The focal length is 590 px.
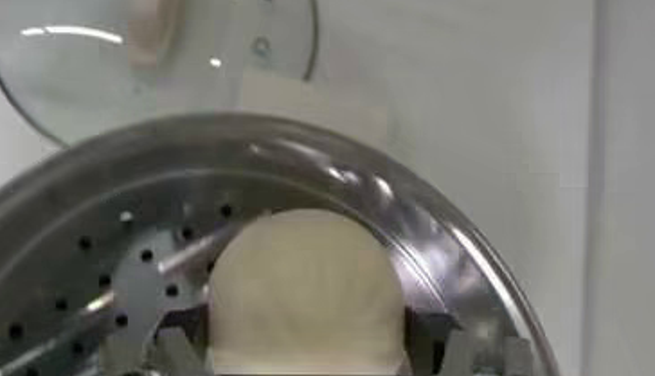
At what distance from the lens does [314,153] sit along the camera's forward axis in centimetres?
28.3

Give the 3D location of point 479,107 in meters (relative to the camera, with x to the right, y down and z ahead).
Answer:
(0.139, -0.075, 0.558)

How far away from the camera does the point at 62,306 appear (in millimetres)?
295

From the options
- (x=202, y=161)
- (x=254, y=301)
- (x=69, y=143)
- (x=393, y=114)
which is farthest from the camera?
(x=393, y=114)

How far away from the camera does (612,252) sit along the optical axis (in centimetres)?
52.7

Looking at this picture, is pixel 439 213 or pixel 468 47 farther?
pixel 468 47

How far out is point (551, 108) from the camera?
22.68 inches

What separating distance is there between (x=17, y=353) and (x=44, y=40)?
0.29m

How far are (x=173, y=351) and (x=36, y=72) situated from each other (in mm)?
383

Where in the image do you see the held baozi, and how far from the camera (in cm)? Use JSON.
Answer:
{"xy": [306, 297], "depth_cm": 22.5}

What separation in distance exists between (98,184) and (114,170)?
0.050 ft

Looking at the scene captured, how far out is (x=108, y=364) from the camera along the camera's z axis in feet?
0.51

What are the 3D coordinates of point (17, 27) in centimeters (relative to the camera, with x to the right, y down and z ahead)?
(-26.0, -13.4, 47.0)

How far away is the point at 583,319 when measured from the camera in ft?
1.75

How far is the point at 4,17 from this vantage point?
46.9 cm

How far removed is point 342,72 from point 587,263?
0.28 metres

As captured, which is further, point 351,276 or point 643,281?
point 643,281

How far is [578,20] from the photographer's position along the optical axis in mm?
609
